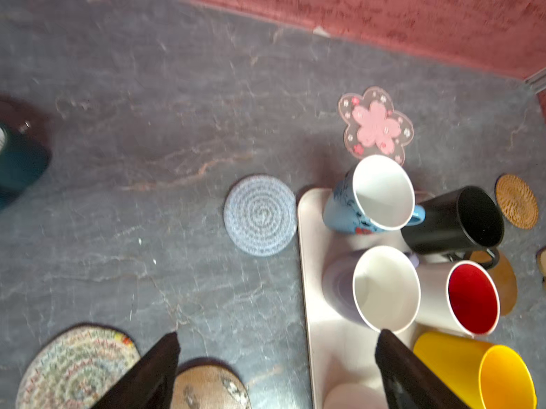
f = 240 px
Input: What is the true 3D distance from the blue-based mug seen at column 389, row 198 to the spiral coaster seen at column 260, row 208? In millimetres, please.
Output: about 169 mm
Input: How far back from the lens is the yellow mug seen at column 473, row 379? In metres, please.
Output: about 0.251 m
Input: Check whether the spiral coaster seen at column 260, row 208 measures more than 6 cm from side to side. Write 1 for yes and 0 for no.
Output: 1
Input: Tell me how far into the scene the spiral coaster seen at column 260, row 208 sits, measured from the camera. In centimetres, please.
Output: about 33.3 cm
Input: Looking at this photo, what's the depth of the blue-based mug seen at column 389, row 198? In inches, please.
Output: about 11.8 in
